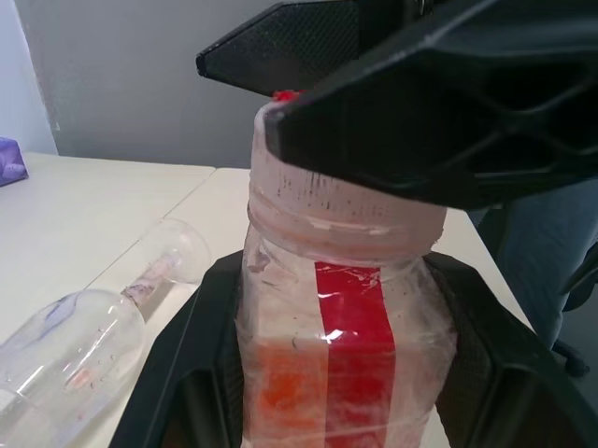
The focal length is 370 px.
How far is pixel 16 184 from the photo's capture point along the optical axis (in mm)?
579

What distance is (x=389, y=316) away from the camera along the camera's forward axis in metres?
0.063

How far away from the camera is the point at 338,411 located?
0.066 meters

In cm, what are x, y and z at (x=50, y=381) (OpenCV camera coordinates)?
(-16.2, 10.2, 23.8)

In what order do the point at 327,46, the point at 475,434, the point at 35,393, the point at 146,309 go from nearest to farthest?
the point at 475,434 < the point at 327,46 < the point at 35,393 < the point at 146,309

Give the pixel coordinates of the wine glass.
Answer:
(89, 327)

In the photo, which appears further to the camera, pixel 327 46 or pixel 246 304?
pixel 327 46

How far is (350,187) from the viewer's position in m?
0.057

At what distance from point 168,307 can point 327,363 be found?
28.5 cm

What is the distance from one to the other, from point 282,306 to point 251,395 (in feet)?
0.057

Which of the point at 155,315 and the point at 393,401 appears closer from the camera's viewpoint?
the point at 393,401

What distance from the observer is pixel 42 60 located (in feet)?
2.360

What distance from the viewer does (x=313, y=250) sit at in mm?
63

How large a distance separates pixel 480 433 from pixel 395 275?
0.029m

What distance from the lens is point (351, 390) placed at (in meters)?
0.064

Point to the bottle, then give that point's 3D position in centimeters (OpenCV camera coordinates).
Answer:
(341,327), at (0.7, 1.7, 6.1)

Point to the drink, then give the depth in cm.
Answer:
[285,393], 6.4 cm

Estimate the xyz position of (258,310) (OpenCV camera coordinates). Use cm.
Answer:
(-0.7, 1.5, 6.4)

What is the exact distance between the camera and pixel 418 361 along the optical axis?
62 millimetres

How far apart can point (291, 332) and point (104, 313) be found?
0.794 ft
